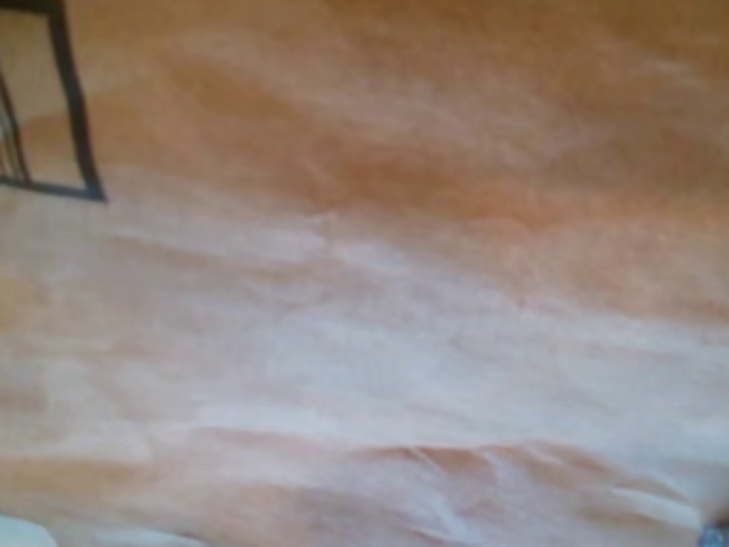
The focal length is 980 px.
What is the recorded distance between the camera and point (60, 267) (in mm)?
203

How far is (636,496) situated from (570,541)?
2.8cm

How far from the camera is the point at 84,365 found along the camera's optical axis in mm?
239

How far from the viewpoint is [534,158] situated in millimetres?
148

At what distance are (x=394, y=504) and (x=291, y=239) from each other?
0.337 feet

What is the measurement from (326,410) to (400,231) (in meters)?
0.072

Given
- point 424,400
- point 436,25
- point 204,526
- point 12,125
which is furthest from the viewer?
point 204,526

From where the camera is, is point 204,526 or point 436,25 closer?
point 436,25

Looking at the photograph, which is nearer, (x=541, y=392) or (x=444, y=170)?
(x=444, y=170)

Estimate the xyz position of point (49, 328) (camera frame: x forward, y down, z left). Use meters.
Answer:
(0.228, 0.012, 0.072)

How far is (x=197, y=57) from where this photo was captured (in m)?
0.152

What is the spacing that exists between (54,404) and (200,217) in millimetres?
106

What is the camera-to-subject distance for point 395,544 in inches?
10.54

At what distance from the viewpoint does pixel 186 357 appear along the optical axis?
22.1 cm

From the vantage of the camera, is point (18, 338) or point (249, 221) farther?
point (18, 338)

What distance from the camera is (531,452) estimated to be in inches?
8.59

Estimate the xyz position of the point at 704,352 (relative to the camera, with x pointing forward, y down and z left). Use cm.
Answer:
(17.2, 1.4, -6.0)

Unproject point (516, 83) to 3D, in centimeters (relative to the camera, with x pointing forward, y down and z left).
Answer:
(13.9, -2.7, -2.2)

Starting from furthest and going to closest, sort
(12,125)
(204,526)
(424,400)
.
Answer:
(204,526), (424,400), (12,125)

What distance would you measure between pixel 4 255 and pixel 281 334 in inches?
2.37

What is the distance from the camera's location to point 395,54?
0.141 metres

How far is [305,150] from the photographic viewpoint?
159 millimetres

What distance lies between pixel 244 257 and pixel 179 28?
0.160 feet
